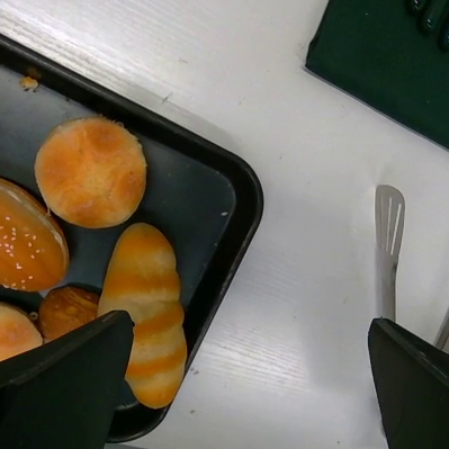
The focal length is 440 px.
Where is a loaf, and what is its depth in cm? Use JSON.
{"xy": [142, 286], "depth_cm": 29.1}
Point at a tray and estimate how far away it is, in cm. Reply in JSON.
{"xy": [204, 196], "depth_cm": 32.3}
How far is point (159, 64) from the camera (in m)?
0.287
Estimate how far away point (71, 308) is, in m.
0.305
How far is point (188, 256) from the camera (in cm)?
33.5
